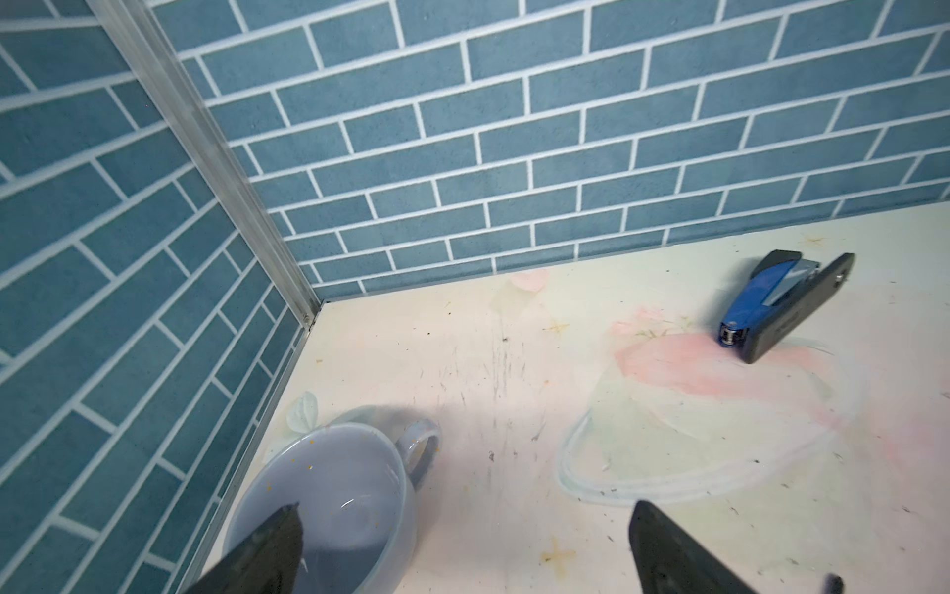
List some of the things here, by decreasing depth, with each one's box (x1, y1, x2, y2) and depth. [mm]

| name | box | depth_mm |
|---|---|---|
| blue stapler | [718, 250, 855, 363] | 307 |
| light purple mug | [225, 419, 440, 594] | 279 |

